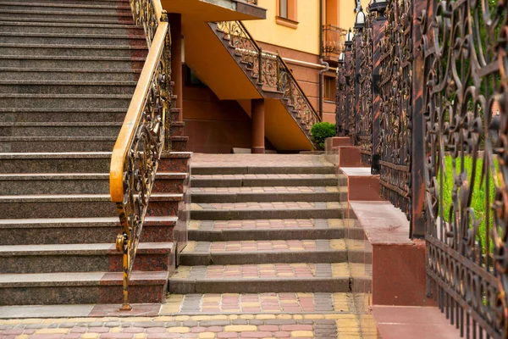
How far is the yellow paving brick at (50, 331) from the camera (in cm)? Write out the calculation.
Edges: (36, 331), (69, 331)
Real span: about 23.0 cm
Span in the image = 69 - 36 = 33 px
Focal length: about 700 px
Distance from the camera = focal length * real span / span in the image = 700 * 23.0 / 33 = 487.9 cm
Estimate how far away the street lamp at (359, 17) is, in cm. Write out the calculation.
Edges: (360, 5), (356, 29)
Real span: about 30.0 cm
Span in the image = sqrt((360 - 356)^2 + (29 - 5)^2) = 24 px
Distance from the camera = focal length * real span / span in the image = 700 * 30.0 / 24 = 875.0 cm
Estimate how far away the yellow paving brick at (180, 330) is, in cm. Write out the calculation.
Edges: (168, 329), (189, 330)
Real span: about 14.9 cm
Span in the image = sqrt((189 - 168)^2 + (330 - 329)^2) = 21 px
Distance from the camera = focal length * real span / span in the image = 700 * 14.9 / 21 = 496.7 cm
